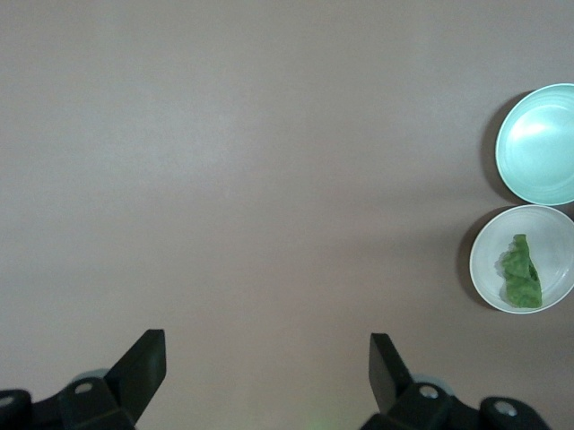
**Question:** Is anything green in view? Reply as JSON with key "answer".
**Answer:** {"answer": "yes"}

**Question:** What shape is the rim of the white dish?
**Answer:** The rim of the white dish is round.

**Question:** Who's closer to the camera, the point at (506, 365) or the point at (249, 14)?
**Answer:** The closer one is the point at (249, 14).

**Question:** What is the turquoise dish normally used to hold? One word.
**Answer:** Food

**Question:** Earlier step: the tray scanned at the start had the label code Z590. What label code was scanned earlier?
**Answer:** The label code scanned earlier was Z590.

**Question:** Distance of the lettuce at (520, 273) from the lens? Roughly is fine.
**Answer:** Close to 600 mm.

